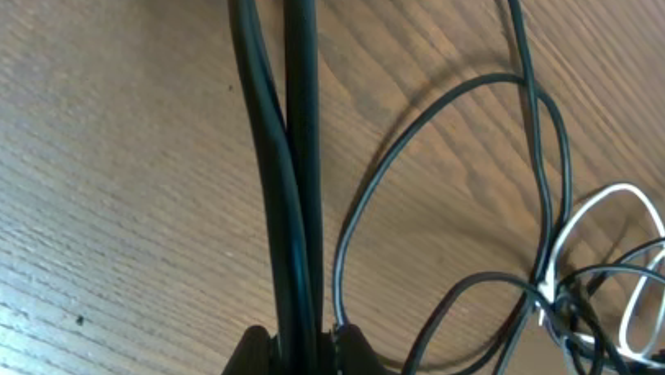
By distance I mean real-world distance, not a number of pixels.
From the spot at pixel [151, 259] to the spot at pixel [326, 248] it is 8.0 cm.
From the spot at pixel [12, 110] to the spot at pixel [436, 144] it is 18.7 cm.
From the spot at pixel [339, 284] to the spot at pixel [603, 185] it is 18.8 cm.
Between the spot at pixel [339, 284] and the spot at pixel [151, 259], the more distant from the lens is the spot at pixel [339, 284].
Out of the spot at pixel [436, 144] and the spot at pixel [12, 110], closest to the camera is the spot at pixel [12, 110].
By my estimate, the spot at pixel [326, 248] is 25.2 cm from the camera.
Measured from the camera, the spot at pixel [603, 185] is 33.7 cm away.
Along the camera's viewing axis, the spot at pixel [141, 0] is 18.9 cm out.
